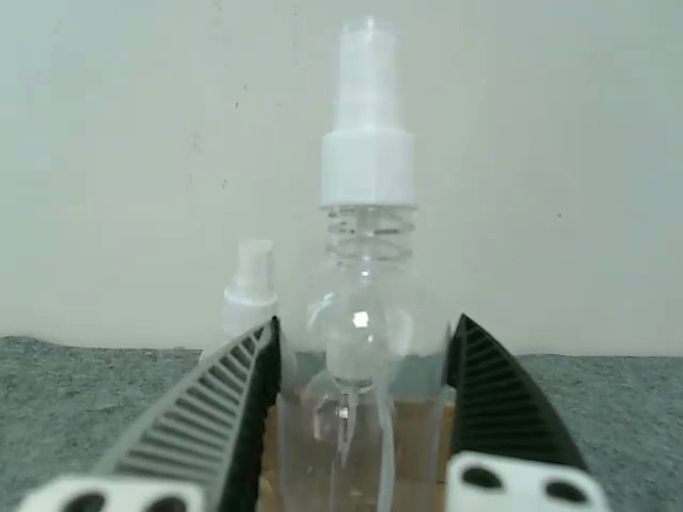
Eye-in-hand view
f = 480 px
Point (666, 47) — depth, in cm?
36.5 centimeters
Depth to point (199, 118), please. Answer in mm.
321 millimeters
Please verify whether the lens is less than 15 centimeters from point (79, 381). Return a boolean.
False
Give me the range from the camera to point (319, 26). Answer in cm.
31.6 centimeters
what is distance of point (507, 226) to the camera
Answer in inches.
16.0 inches
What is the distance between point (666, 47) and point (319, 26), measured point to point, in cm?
26.6 centimeters
